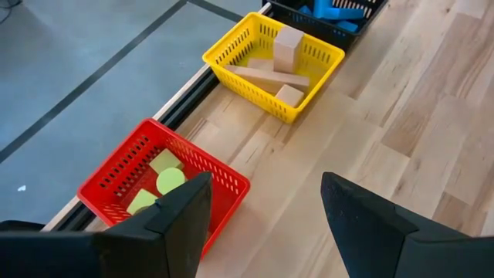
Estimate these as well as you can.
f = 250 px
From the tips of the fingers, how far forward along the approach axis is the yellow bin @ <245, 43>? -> Roughly 312 mm
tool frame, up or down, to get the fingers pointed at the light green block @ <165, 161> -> Down
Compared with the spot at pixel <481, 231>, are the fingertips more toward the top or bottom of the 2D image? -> Top
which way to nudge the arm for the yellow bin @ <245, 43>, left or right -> Left
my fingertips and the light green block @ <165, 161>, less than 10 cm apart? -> Nope
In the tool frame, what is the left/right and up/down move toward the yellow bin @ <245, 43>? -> Left 16 mm, then up 65 mm
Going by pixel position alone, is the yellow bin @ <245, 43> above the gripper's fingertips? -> Yep
